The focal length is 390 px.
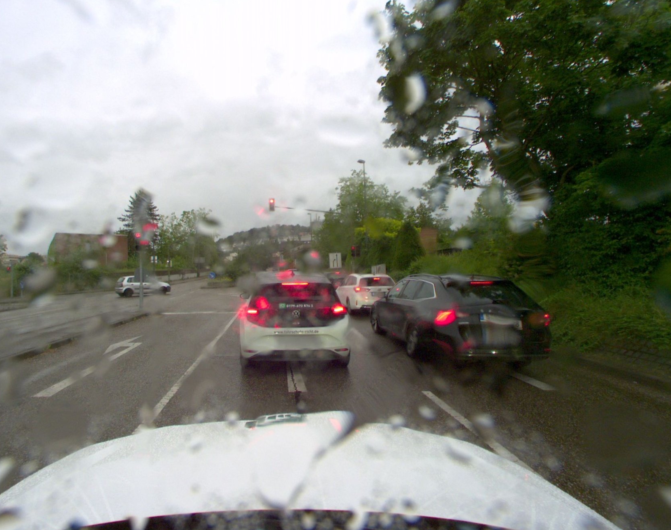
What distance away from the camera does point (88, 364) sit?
601cm

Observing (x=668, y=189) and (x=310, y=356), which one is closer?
(x=310, y=356)

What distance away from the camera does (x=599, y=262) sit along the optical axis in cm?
965

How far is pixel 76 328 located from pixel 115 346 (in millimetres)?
2720

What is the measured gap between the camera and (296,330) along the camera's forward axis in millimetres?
5771

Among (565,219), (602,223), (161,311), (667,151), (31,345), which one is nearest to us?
(31,345)

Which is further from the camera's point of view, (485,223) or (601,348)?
(485,223)

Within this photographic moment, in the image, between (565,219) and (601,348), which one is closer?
(601,348)

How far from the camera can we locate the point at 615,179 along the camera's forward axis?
931cm

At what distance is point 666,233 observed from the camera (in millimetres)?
8658

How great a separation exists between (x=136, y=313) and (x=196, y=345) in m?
6.41

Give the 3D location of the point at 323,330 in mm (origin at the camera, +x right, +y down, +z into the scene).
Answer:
(-230, 966, 5858)

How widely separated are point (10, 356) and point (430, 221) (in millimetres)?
76947

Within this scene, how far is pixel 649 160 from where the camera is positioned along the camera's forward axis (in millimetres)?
8777

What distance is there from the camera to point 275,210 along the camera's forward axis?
95.3 feet

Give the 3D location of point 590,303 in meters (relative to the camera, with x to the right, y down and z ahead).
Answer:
(4.74, 0.75, 8.44)

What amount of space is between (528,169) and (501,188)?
259cm

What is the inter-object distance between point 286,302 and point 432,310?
220 centimetres

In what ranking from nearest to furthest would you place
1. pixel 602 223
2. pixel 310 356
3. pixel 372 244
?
pixel 310 356, pixel 602 223, pixel 372 244

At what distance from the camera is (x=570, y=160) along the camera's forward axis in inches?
440

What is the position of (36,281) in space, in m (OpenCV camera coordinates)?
(-28.98, 1.55, 33.59)

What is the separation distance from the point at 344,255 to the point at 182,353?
1424 inches

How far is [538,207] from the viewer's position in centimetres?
1202
